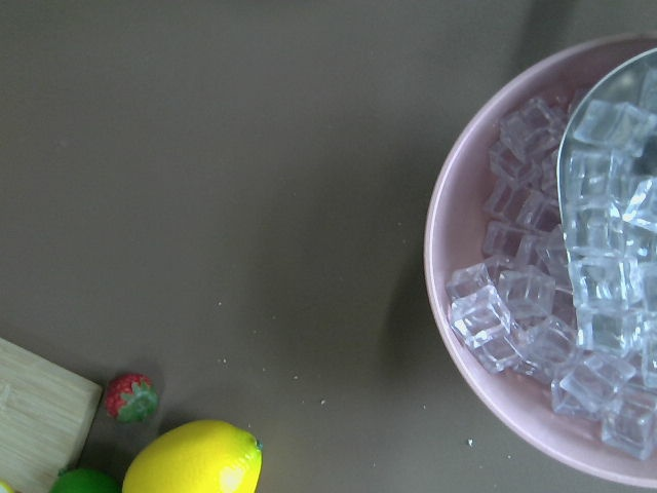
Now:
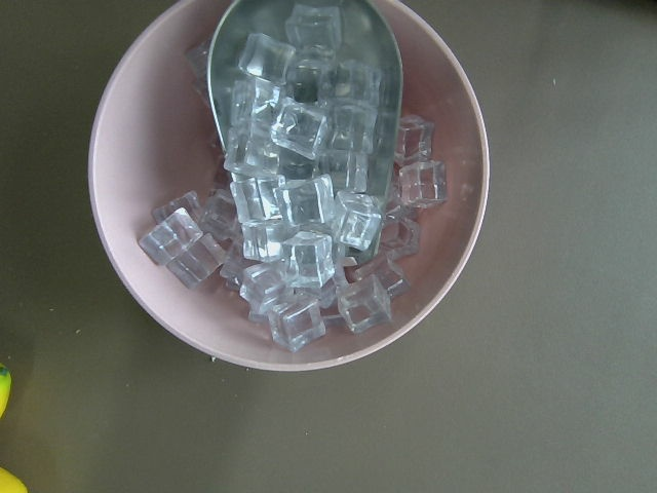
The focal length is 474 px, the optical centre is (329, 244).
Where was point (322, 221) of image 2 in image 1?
out of view
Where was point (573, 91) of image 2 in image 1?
out of view
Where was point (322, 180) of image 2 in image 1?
out of view
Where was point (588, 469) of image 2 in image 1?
out of view
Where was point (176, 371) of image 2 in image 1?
[427, 452]
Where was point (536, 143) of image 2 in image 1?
out of view
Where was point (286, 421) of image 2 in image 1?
out of view
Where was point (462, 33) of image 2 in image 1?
out of view
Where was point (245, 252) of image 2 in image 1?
[581, 340]
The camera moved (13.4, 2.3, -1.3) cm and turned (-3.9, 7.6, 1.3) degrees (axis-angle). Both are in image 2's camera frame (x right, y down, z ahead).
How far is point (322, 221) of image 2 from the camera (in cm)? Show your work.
Match in image 1: out of view, so can't triangulate
Depth ≈ 24.0 cm
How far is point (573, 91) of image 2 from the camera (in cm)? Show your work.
Match in image 1: out of view, so can't triangulate
Depth ≈ 32.8 cm
